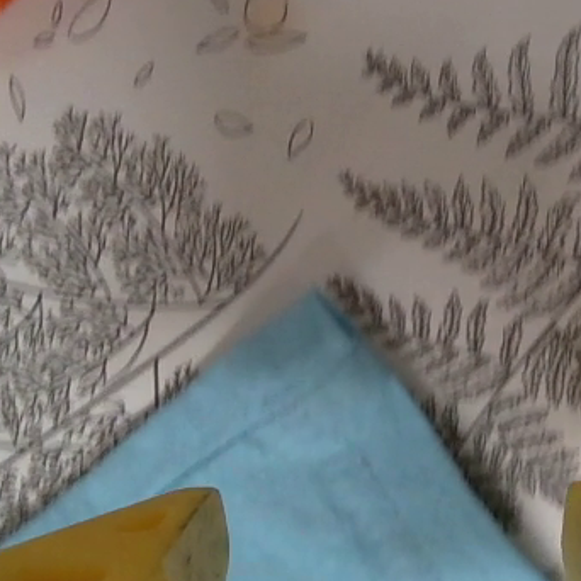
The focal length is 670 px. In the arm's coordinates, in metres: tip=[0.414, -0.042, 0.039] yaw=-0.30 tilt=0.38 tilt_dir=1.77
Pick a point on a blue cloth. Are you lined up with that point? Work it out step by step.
Blue cloth: at (372, 564)
Where the gripper would land: (417, 455)
Error right in the image ~ -0.009 m
Error up in the image ~ -0.023 m
Image right, in the arm's axes = (cos(yaw), sin(yaw)) = (cos(-0.30), sin(-0.30)) = (0.955, -0.296)
Image up, in the arm's axes = (-sin(yaw), cos(yaw)) = (0.296, 0.955)
Move = error right * image right + error up * image up = -0.009 * (0.955, -0.296) + (-0.023) * (0.296, 0.955) = (-0.015, -0.019) m
Goal = tip + move = (0.414, -0.042) + (-0.015, -0.019) = (0.399, -0.061) m
Length of the move = sqrt((-0.015)**2 + (-0.019)**2) = 0.024 m
Lined up (within 0.02 m)? 0.024 >= 0.02, so no
